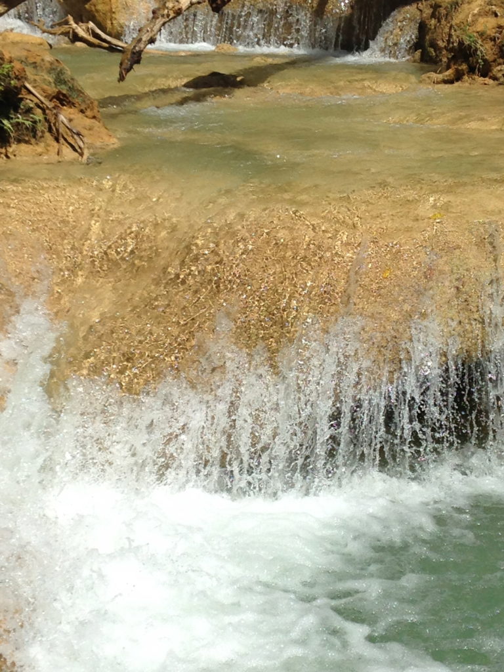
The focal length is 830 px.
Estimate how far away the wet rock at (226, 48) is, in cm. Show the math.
Edges: (215, 47), (237, 49)
Actual size ≈ 32.6 cm
Size in pixels = √((237 − 215)² + (49 − 47)²) = 22 px
Distance = focal length × actual size ÷ size in pixels = 830 × 32.6 ÷ 22 = 1229.9 cm
